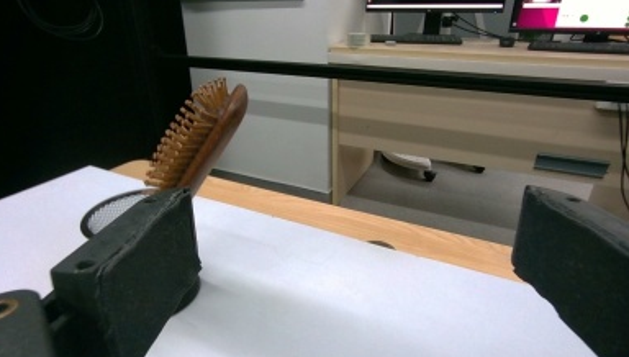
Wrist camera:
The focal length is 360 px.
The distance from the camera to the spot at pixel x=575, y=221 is seventy-four millimetres.
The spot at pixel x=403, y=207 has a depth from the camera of one thousand six hundred ninety-nine millimetres.
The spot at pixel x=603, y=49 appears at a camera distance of one thousand one hundred twenty-three millimetres.
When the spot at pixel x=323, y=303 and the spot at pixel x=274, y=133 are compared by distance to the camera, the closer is the spot at pixel x=323, y=303.
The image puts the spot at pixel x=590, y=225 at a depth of seventy-one millimetres.
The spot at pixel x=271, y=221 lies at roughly four hundred eighty-six millimetres from the camera.
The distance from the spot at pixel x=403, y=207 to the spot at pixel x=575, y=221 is one thousand six hundred seventy-three millimetres.
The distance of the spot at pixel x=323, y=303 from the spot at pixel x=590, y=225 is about three hundred eight millimetres.
